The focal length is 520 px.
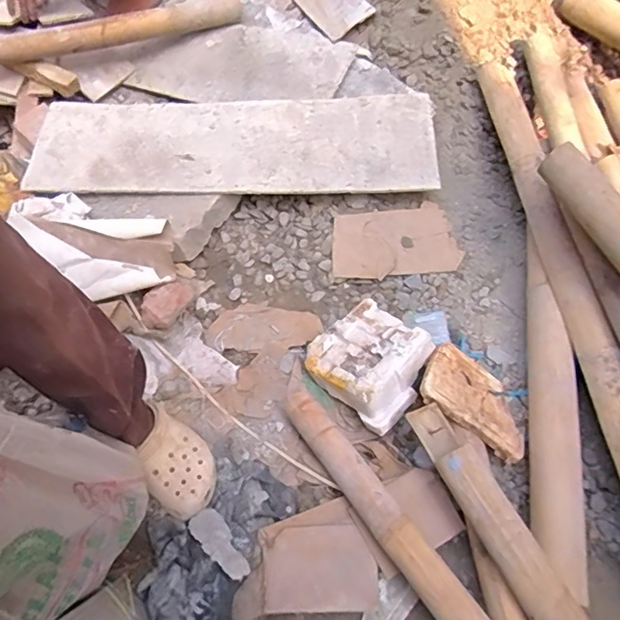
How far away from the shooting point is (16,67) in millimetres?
1163

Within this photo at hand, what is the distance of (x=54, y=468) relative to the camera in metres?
0.497

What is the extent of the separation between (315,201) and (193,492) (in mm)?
605

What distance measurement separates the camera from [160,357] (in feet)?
3.046

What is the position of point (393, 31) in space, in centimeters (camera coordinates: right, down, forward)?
(18.1, -60.3, 112.3)

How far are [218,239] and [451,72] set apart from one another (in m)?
0.619

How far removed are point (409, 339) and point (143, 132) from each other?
2.290 ft

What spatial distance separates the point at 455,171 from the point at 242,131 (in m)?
0.451

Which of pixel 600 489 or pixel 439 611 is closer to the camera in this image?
pixel 439 611

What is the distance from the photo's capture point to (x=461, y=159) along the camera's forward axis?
42.32 inches

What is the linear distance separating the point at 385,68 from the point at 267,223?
43.2cm

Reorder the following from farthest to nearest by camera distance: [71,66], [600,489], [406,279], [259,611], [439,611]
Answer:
1. [71,66]
2. [406,279]
3. [600,489]
4. [259,611]
5. [439,611]

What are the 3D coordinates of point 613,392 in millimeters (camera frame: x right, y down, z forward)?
(446, 122, 762)

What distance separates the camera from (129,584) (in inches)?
27.66

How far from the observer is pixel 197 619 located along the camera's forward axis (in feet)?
2.198

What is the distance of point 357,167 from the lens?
1019 millimetres

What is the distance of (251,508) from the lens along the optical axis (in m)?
0.776

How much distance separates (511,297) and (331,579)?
0.568 meters

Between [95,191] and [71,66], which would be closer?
[95,191]

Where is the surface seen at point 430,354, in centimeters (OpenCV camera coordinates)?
(19.6, 7.3, 84.2)

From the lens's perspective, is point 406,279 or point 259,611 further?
point 406,279

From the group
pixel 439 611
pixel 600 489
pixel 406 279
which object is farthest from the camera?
pixel 406 279

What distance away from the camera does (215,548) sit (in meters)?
0.717
